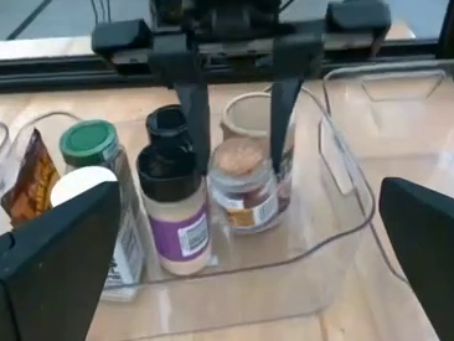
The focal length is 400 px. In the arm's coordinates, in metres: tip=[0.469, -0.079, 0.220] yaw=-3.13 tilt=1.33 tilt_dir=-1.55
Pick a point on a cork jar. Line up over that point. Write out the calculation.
Cork jar: at (240, 182)
Going straight down, the gripper lands: below the picture
Error right in the picture ≈ 0.003 m
Error up in the picture ≈ 0.093 m
Picture right, in the arm's axes = (cos(yaw), sin(yaw)) = (cos(-3.13), sin(-3.13)) = (-1.000, -0.012)
Picture up, in the arm's axes = (-sin(yaw), cos(yaw)) = (0.012, -1.000)
Move = error right × picture right + error up × picture up = 0.003 × (-1.000, -0.012) + 0.093 × (0.012, -1.000) = (-0.002, -0.093) m
New position = tip + move = (0.469, -0.079) + (-0.002, -0.093) = (0.467, -0.172) m
Distance to move = √((-0.002)² + (-0.093)²) = 0.093 m
Already lined up (within 0.02 m)? 0.093 ≥ 0.02, so no
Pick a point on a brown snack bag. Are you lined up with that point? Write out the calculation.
Brown snack bag: at (31, 177)
Going straight down, the gripper lands: below the picture
Error right in the picture ≈ -0.139 m
Error up in the picture ≈ 0.127 m
Picture right, in the arm's axes = (cos(yaw), sin(yaw)) = (cos(-3.13), sin(-3.13)) = (-1.000, -0.012)
Picture up, in the arm's axes = (-sin(yaw), cos(yaw)) = (0.012, -1.000)
Move = error right × picture right + error up × picture up = -0.139 × (-1.000, -0.012) + 0.127 × (0.012, -1.000) = (0.141, -0.125) m
New position = tip + move = (0.469, -0.079) + (0.141, -0.125) = (0.610, -0.204) m
Distance to move = √(0.141² + (-0.125)²) = 0.188 m
Lined up (within 0.02 m)? 0.188 ≥ 0.02, so no
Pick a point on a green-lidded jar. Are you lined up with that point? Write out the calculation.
Green-lidded jar: at (88, 141)
Going straight down, the gripper lands: below the picture
Error right in the picture ≈ -0.109 m
Error up in the picture ≈ 0.167 m
Picture right, in the arm's axes = (cos(yaw), sin(yaw)) = (cos(-3.13), sin(-3.13)) = (-1.000, -0.012)
Picture up, in the arm's axes = (-sin(yaw), cos(yaw)) = (0.012, -1.000)
Move = error right × picture right + error up × picture up = -0.109 × (-1.000, -0.012) + 0.167 × (0.012, -1.000) = (0.111, -0.166) m
New position = tip + move = (0.469, -0.079) + (0.111, -0.166) = (0.580, -0.245) m
Distance to move = √(0.111² + (-0.166)²) = 0.200 m
Lined up (within 0.02 m)? 0.200 ≥ 0.02, so no
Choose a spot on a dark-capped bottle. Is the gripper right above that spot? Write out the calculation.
Dark-capped bottle: at (174, 199)
Going straight down, the gripper lands: below the picture
Error right in the picture ≈ -0.042 m
Error up in the picture ≈ 0.120 m
Picture right, in the arm's axes = (cos(yaw), sin(yaw)) = (cos(-3.13), sin(-3.13)) = (-1.000, -0.012)
Picture up, in the arm's axes = (-sin(yaw), cos(yaw)) = (0.012, -1.000)
Move = error right × picture right + error up × picture up = -0.042 × (-1.000, -0.012) + 0.120 × (0.012, -1.000) = (0.043, -0.119) m
New position = tip + move = (0.469, -0.079) + (0.043, -0.119) = (0.512, -0.198) m
Distance to move = √(0.043² + (-0.119)²) = 0.127 m
Lined up (within 0.02 m)? 0.127 ≥ 0.02, so no
